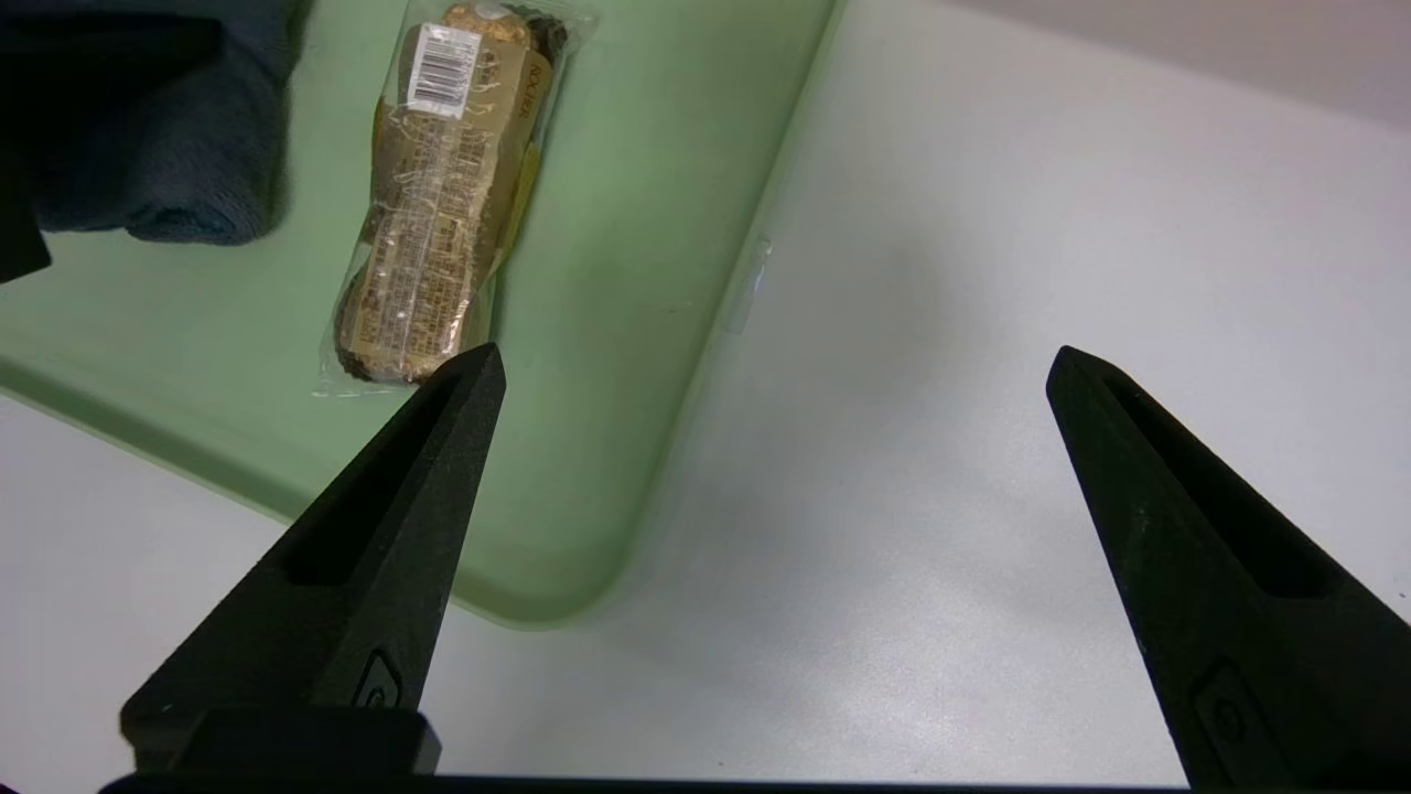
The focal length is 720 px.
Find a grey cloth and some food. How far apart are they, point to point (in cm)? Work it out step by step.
Grey cloth: pixel (163, 172), depth ≈ 20.5 cm
Food: pixel (458, 128), depth ≈ 20.4 cm
Difference in the image plane ≈ 8.7 cm
Depth difference = 20.5 - 20.4 = 0.1 cm
Straight-line distance = sqrt(difference in the image plane^2 + depth difference^2) = sqrt(8.7^2 + 0.1^2) = 8.7 cm
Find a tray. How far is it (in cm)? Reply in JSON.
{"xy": [159, 334], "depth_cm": 25.2}
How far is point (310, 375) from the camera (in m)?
0.243
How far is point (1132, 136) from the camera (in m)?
0.209
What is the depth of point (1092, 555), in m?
0.209
